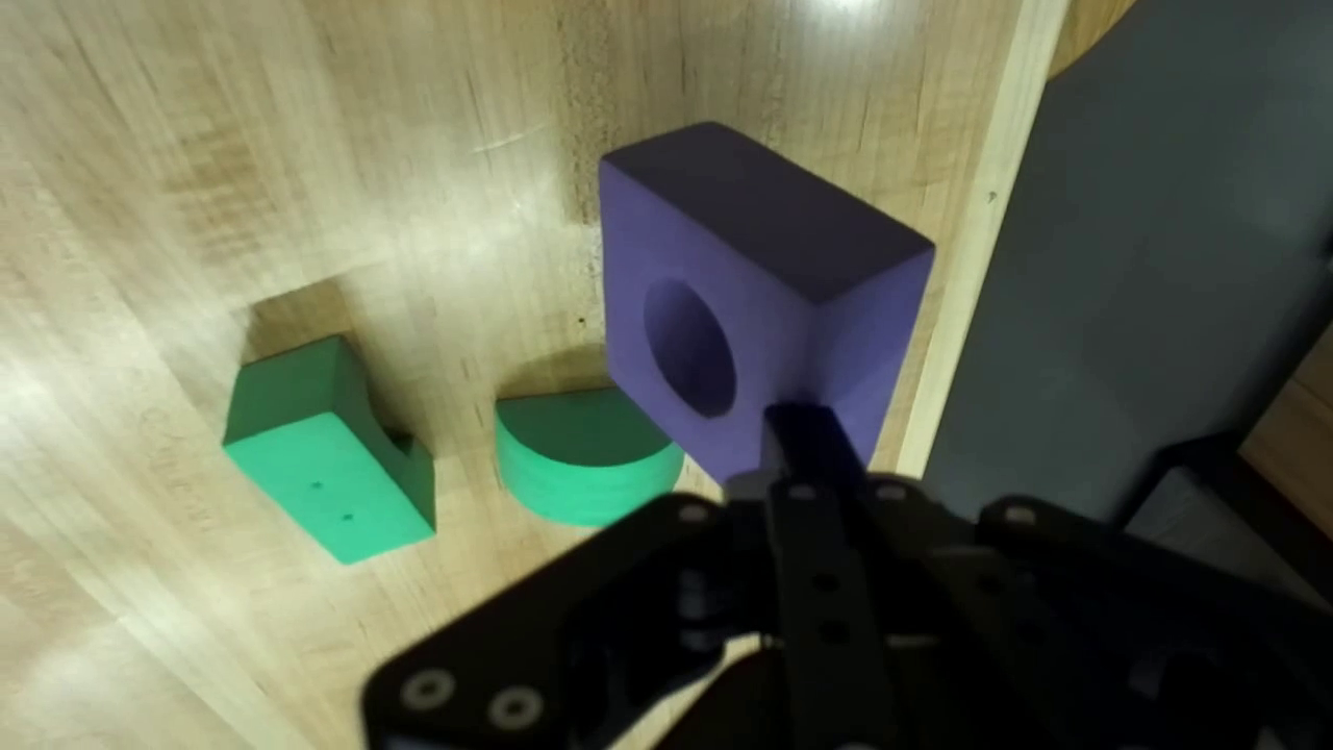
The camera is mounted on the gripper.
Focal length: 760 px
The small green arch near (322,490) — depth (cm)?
25.5 cm

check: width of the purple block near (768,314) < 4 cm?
No

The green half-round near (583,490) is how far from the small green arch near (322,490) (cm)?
8.9 cm

